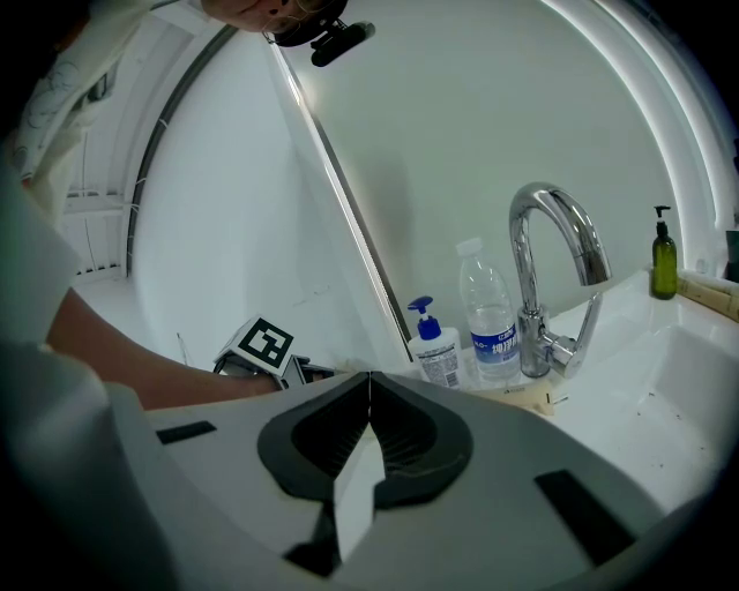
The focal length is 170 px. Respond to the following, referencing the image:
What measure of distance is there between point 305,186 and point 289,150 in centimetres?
11.9

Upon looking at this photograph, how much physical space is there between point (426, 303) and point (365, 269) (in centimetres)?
24.4

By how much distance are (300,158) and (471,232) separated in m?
0.437

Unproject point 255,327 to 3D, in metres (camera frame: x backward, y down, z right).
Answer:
(-0.182, 0.040, -0.135)

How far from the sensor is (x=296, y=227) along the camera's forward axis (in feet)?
1.129

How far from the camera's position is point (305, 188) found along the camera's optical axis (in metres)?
0.320

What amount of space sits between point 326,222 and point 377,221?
17.5cm

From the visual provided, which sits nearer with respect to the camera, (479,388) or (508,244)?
(479,388)

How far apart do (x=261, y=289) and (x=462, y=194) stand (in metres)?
0.563

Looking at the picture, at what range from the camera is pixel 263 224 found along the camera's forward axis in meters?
0.370

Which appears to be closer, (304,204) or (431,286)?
(304,204)

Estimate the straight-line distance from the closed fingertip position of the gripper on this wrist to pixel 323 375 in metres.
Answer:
0.133

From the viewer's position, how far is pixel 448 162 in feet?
1.207

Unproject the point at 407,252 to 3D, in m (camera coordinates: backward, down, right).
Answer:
(-0.453, -0.109, 0.095)

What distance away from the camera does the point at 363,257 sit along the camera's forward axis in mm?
447

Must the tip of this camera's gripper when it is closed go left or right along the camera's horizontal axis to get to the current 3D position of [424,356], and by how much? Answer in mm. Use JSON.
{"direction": "right", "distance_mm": 81}

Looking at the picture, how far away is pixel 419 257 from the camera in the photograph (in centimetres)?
44.6

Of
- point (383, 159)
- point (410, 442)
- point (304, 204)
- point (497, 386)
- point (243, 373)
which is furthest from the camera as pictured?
point (383, 159)

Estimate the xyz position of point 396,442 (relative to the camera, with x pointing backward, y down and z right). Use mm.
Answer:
(-76, 80, 14)

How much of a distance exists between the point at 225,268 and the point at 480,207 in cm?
73.5

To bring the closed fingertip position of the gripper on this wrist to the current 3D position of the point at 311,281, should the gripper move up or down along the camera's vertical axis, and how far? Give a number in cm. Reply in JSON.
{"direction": "up", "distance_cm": 7.8}

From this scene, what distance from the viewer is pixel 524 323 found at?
189mm

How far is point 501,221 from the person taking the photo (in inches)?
14.28

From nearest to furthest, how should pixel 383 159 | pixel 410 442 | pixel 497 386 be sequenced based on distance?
pixel 410 442 < pixel 497 386 < pixel 383 159

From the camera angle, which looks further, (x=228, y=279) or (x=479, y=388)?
(x=228, y=279)

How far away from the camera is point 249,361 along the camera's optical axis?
0.153 m

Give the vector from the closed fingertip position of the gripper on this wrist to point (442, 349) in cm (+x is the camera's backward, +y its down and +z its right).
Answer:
(-11.4, 2.3, 10.3)
